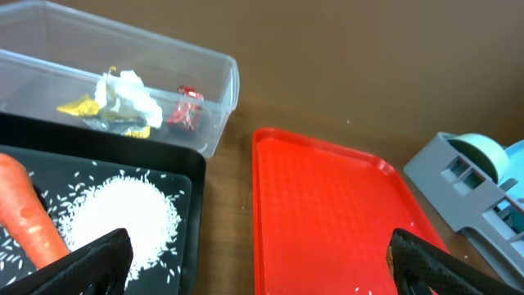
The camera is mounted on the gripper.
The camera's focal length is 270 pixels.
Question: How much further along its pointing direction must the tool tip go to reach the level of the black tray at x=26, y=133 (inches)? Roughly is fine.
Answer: 8

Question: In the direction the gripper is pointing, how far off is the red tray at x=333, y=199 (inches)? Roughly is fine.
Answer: 10

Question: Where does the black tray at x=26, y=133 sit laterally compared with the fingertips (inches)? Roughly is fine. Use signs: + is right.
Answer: -10

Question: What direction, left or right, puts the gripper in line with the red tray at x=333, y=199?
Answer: right

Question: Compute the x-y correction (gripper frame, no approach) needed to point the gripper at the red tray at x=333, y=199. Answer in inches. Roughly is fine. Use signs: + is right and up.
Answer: 4, -7

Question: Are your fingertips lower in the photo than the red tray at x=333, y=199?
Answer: yes

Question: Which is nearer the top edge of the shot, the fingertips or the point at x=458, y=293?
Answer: the fingertips

